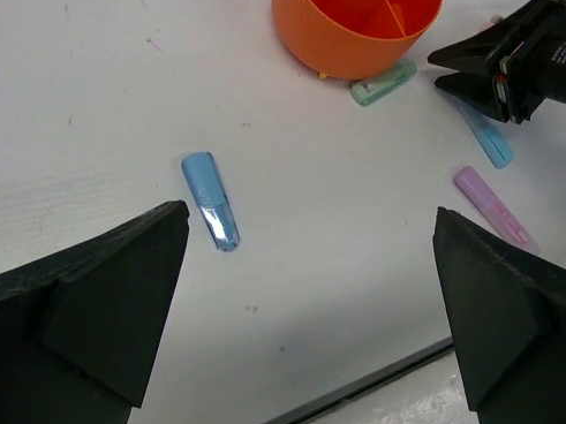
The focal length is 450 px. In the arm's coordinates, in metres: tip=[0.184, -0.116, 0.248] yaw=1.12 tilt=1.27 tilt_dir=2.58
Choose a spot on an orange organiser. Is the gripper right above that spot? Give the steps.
Orange organiser: pixel (347, 42)
Spot straight below the gripper: (218, 285)
Offset right in the image ≈ 0.079 m
Offset up in the image ≈ 0.194 m
Image right, in the arm's axes = (cos(yaw), sin(yaw)) = (cos(1.12), sin(1.12)) = (0.436, 0.900)
Image up, in the arm's axes = (-sin(yaw), cos(yaw)) = (-0.900, 0.436)
Move = offset right · image right + offset up · image up = 0.079 · (0.436, 0.900) + 0.194 · (-0.900, 0.436) = (-0.140, 0.156) m
New position = tip + move = (0.184, -0.116) + (-0.140, 0.156) = (0.044, 0.040) m
Length of the move = √((-0.140)² + 0.156²) = 0.210 m
Lined up (within 0.02 m)? 0.210 ≥ 0.02, so no
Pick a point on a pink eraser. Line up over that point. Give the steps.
Pink eraser: pixel (468, 180)
Spot straight below the gripper: (218, 285)
Offset right in the image ≈ 0.237 m
Offset up in the image ≈ 0.112 m
Image right, in the arm's axes = (cos(yaw), sin(yaw)) = (cos(1.12), sin(1.12)) = (0.436, 0.900)
Image up, in the arm's axes = (-sin(yaw), cos(yaw)) = (-0.900, 0.436)
Move = offset right · image right + offset up · image up = 0.237 · (0.436, 0.900) + 0.112 · (-0.900, 0.436) = (0.003, 0.262) m
New position = tip + move = (0.184, -0.116) + (0.003, 0.262) = (0.187, 0.146) m
Length of the move = √(0.003² + 0.262²) = 0.262 m
Already lined up (within 0.02 m)? 0.262 ≥ 0.02, so no
